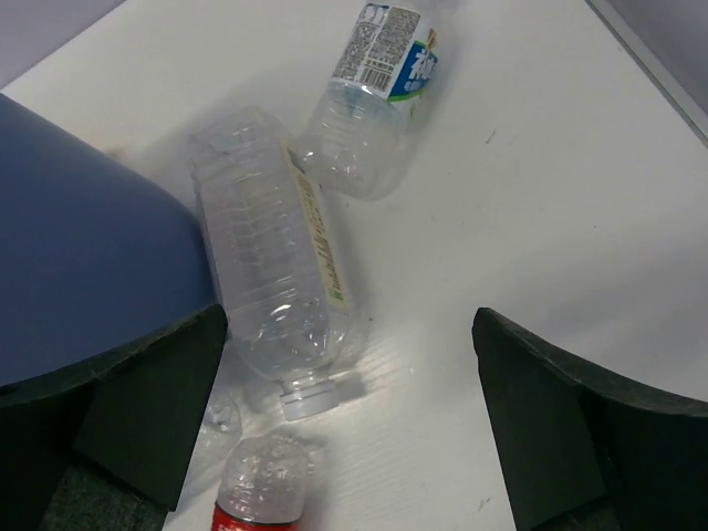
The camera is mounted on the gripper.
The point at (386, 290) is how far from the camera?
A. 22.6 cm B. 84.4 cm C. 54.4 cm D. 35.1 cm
D
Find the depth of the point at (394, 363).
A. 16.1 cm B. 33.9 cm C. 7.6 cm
B
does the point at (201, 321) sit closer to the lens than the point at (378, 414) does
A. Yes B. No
A
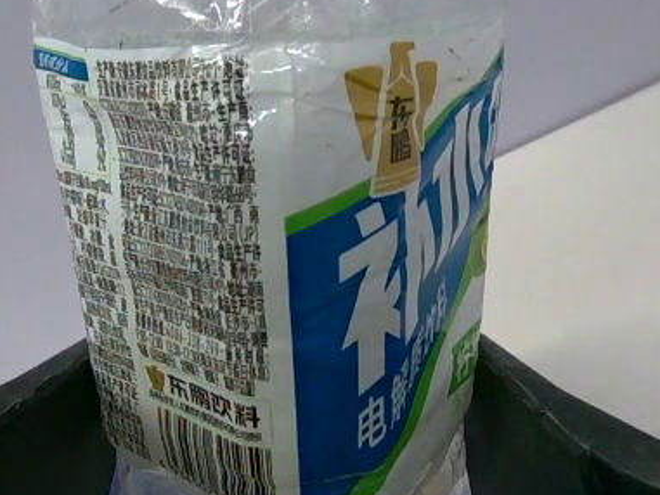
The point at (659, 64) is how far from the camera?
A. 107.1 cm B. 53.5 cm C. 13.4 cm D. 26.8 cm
B
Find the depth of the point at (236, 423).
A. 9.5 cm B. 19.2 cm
A
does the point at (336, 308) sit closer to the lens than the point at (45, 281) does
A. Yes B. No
A
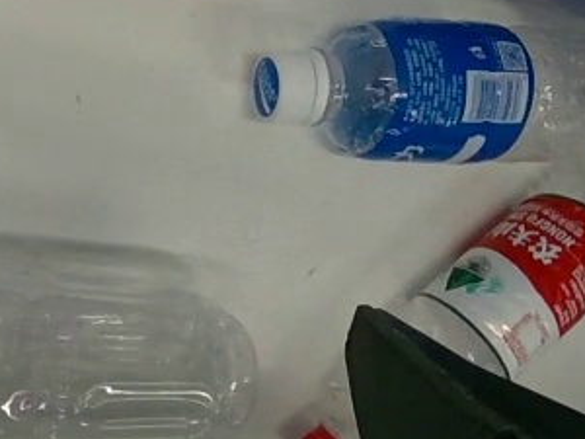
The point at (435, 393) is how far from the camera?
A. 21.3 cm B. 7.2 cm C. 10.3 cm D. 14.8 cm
C
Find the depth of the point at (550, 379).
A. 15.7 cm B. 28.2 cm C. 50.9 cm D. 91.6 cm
C
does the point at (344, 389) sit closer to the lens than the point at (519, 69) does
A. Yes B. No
B
